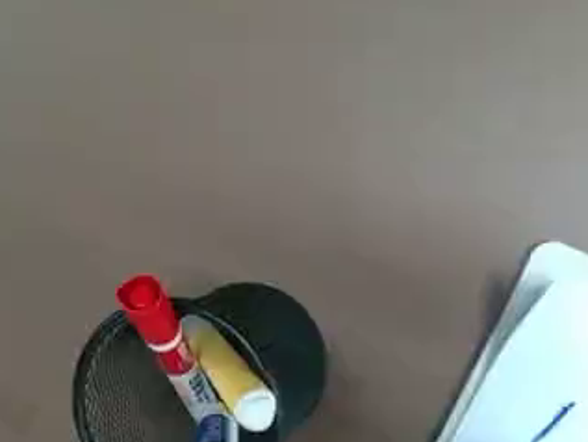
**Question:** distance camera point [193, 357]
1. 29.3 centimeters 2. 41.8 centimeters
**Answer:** 1.

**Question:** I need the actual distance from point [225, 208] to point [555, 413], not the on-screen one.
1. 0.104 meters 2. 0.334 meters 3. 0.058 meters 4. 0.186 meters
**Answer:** 4.

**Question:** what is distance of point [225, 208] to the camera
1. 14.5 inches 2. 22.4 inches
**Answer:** 1.

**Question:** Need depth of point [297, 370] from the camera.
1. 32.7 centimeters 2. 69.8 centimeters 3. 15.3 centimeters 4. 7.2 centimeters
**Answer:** 1.

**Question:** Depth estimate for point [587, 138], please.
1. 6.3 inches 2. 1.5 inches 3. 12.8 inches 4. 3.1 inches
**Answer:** 3.

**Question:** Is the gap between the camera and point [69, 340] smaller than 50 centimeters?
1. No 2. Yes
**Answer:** 2.

